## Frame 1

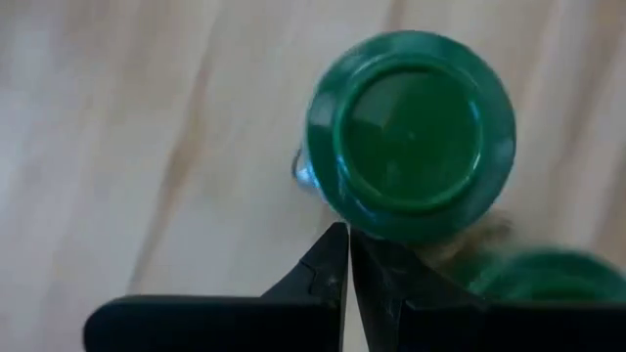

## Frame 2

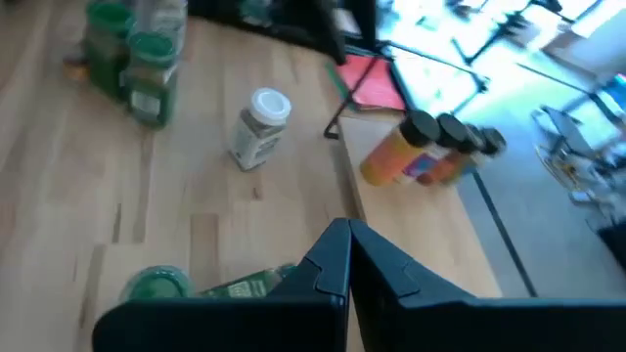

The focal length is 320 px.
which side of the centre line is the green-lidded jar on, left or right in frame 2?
Left.
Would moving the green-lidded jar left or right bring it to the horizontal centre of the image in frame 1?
Left.
